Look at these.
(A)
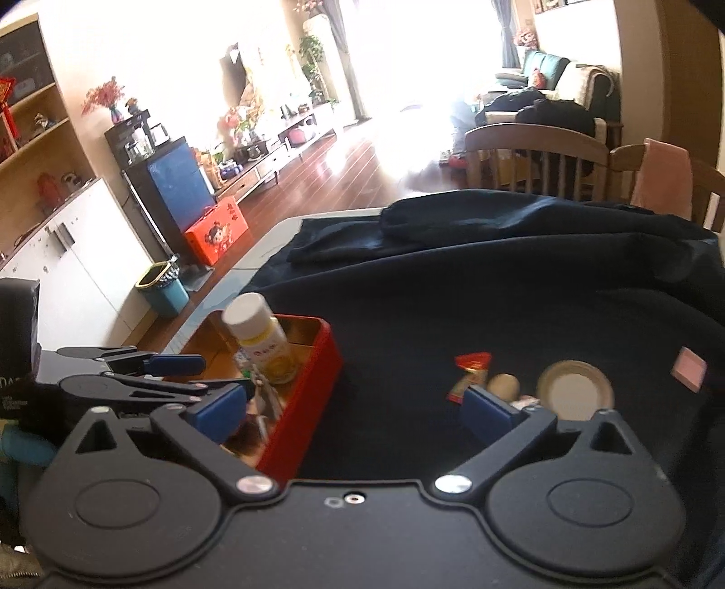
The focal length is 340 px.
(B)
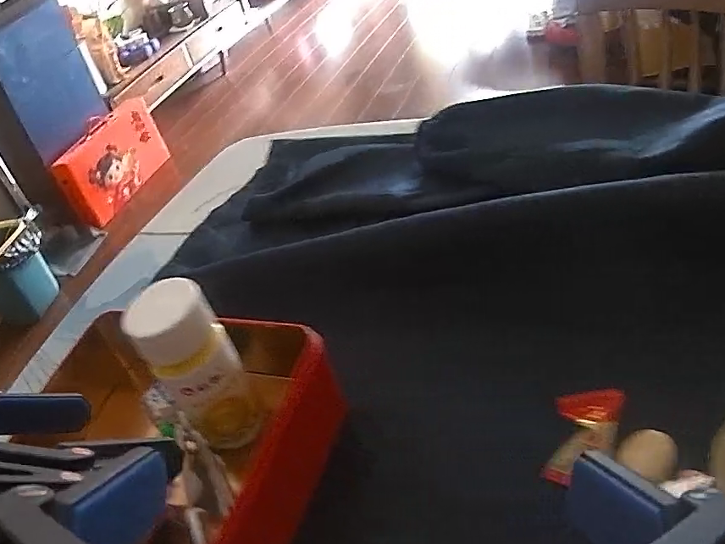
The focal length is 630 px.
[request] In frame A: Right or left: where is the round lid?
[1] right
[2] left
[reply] [2]
